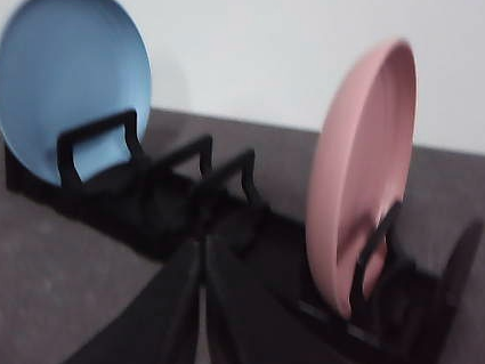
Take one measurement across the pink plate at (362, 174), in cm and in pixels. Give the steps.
Actual span: about 17.1 cm
Edges: (334, 308), (384, 42)
Span in pixels = sqrt((384 - 334)^2 + (308 - 42)^2) = 271 px
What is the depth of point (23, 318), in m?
0.358
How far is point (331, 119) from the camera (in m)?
0.301
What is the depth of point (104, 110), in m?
0.552
